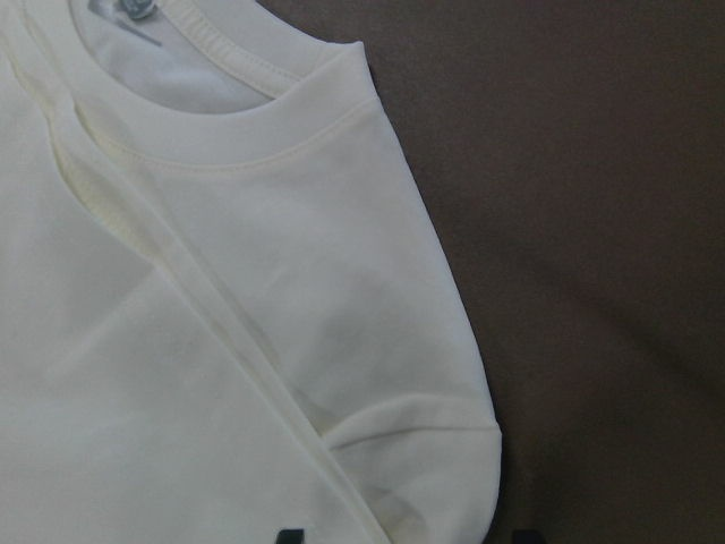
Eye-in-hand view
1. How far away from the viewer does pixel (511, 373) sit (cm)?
16.5 centimetres.
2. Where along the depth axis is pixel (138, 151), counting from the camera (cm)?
20.0 centimetres.
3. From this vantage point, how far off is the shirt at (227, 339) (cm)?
18.1 centimetres.
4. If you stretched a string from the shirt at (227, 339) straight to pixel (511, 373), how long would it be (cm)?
9.5 centimetres.
